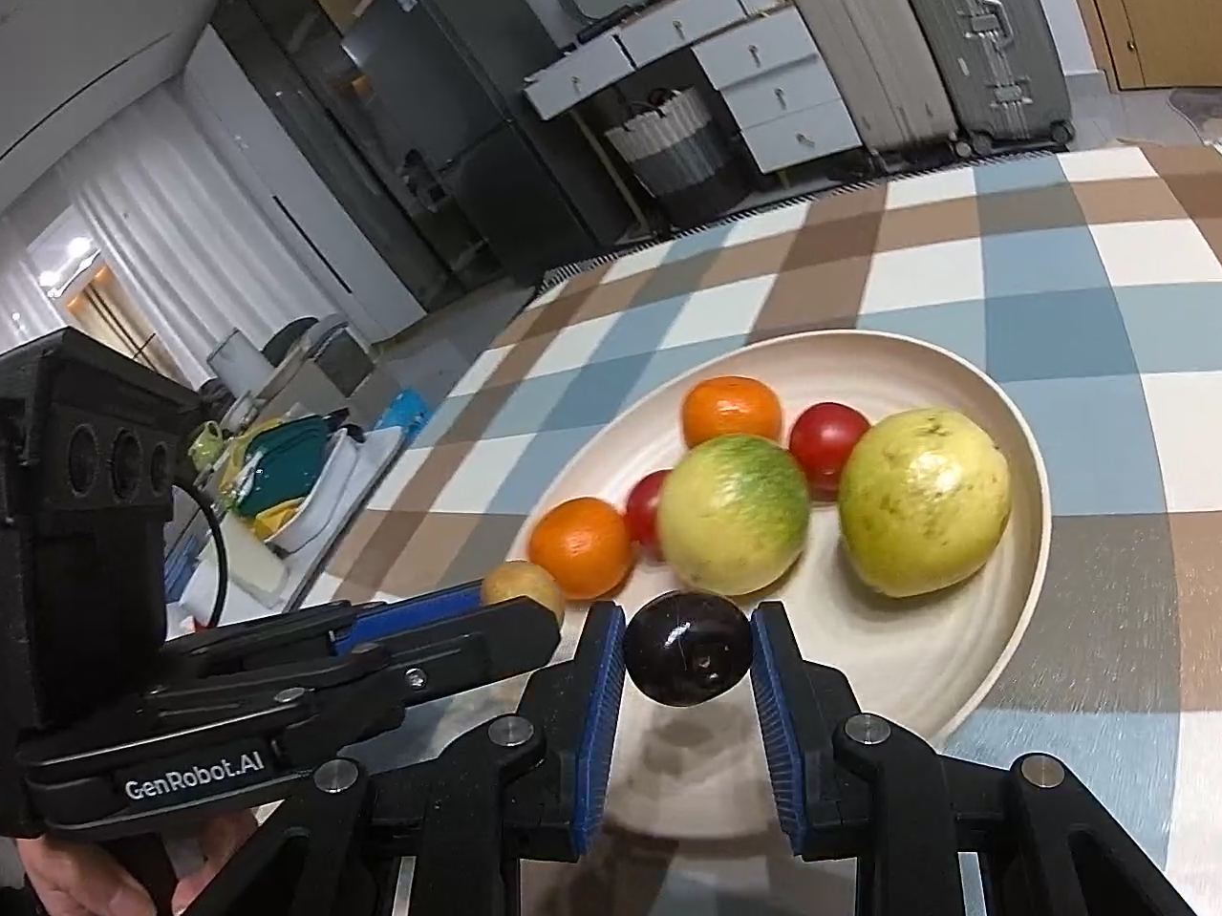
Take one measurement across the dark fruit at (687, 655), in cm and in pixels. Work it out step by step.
Real size ≈ 2.3 cm
Endpoints: (687, 592), (687, 705)
Apparent size = 705 - 592 = 113 px
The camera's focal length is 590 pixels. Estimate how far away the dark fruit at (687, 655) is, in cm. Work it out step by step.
Distance = focal length * real size / apparent size = 590 * 2.3 / 113 = 12.0 cm
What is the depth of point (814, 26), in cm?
123.0
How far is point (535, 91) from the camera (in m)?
1.642
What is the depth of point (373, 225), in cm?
252.4
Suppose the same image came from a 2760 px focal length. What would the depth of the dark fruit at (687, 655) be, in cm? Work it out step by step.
Distance = focal length * real size / apparent size = 2760 * 2.3 / 113 = 56.2 cm
